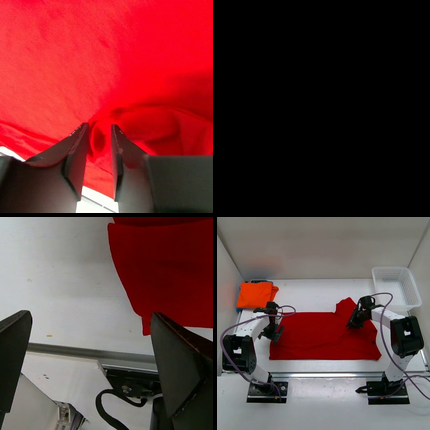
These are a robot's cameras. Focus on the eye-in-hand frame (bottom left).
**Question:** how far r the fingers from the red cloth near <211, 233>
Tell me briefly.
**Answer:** The Euclidean distance from the gripper fingertips to the red cloth near <211, 233> is 0.093 m.

